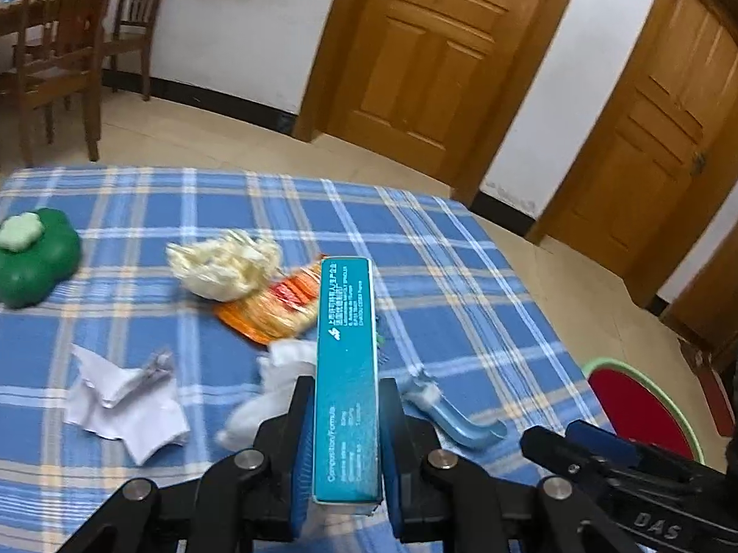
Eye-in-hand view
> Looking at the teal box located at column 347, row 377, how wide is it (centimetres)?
To fit around the teal box located at column 347, row 377, the fingers should spread 1.9 centimetres.
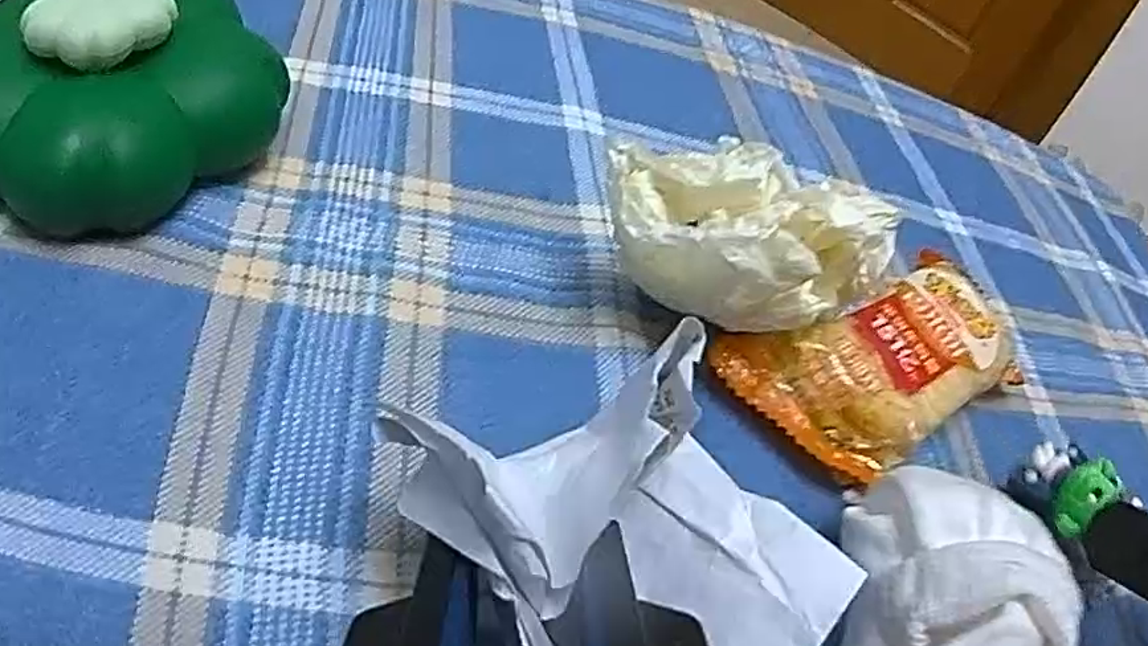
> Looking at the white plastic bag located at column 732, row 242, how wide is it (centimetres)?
To fit around the white plastic bag located at column 732, row 242, the fingers should spread 4.2 centimetres.
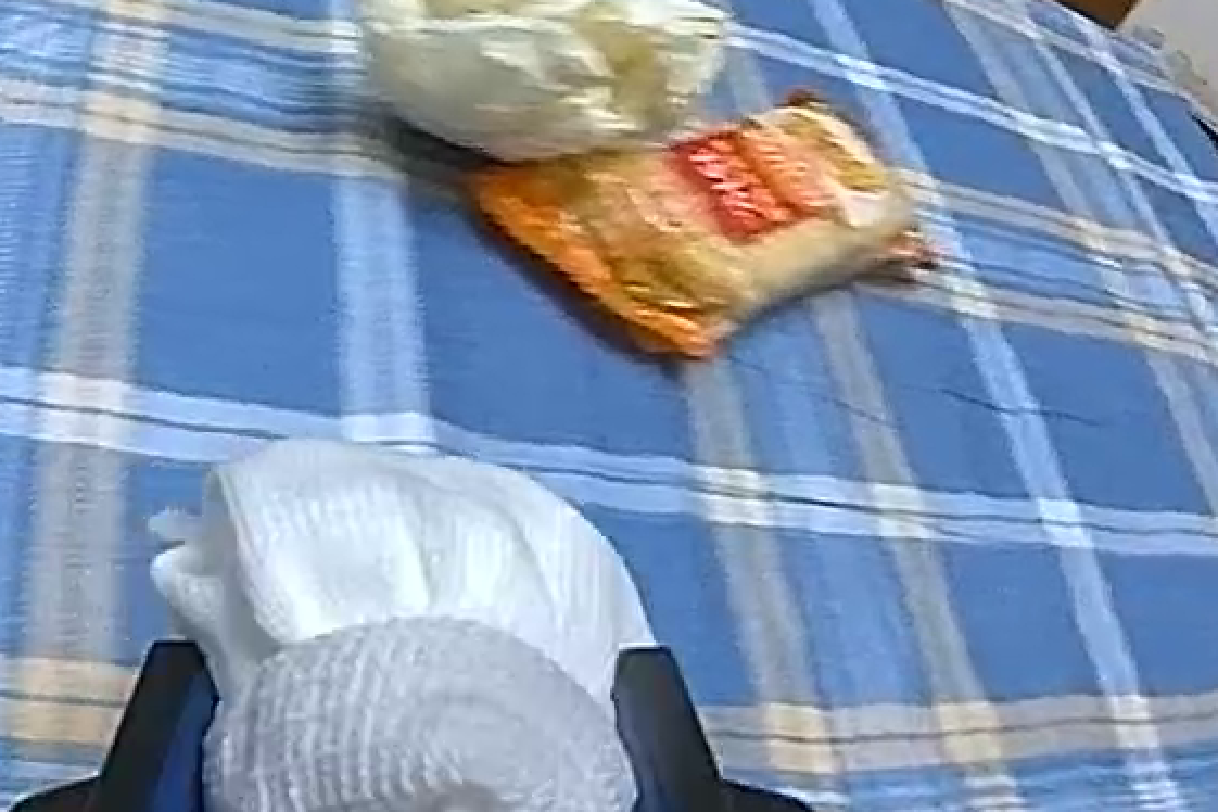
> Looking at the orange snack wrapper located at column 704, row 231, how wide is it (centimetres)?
To fit around the orange snack wrapper located at column 704, row 231, the fingers should spread 4.1 centimetres.
